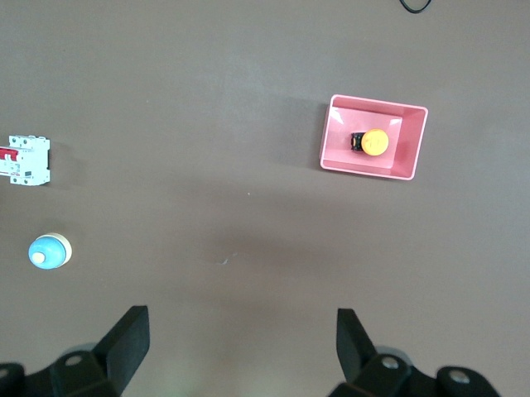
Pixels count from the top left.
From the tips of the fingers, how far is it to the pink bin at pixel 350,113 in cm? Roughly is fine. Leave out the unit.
45
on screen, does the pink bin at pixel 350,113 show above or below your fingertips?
above
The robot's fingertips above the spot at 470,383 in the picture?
yes
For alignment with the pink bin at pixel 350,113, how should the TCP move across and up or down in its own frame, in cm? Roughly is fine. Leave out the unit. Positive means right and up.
(15, 16)
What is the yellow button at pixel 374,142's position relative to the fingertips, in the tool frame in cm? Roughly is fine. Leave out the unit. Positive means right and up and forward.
(17, 11, 31)
